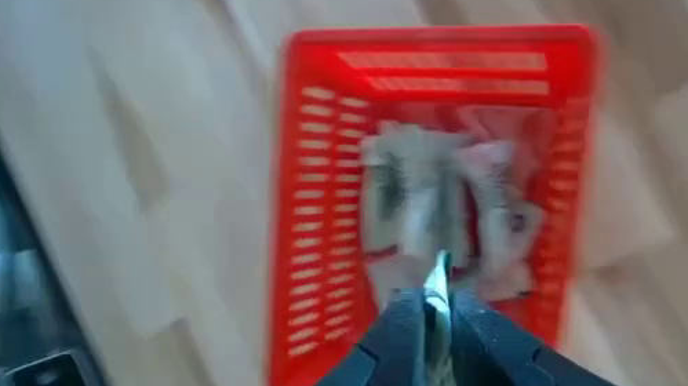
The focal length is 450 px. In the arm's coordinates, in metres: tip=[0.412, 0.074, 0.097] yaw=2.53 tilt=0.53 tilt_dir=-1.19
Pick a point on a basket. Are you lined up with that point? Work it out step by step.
Basket: pixel (360, 70)
Spot straight below the gripper: (509, 262)
Offset right in the image ≈ -0.060 m
Offset up in the image ≈ 0.078 m
Image right, in the arm's axes = (cos(yaw), sin(yaw)) = (cos(2.53), sin(2.53)) = (-0.819, 0.574)
Image up, in the arm's axes = (-sin(yaw), cos(yaw)) = (-0.574, -0.819)
Move = offset right · image right + offset up · image up = -0.060 · (-0.819, 0.574) + 0.078 · (-0.574, -0.819) = (0.004, -0.098) m
New position = tip + move = (0.412, 0.074) + (0.004, -0.098) = (0.416, -0.024) m
Distance to move = √(0.004² + (-0.098)²) = 0.098 m
Lined up (within 0.02 m)? 0.098 ≥ 0.02, so no
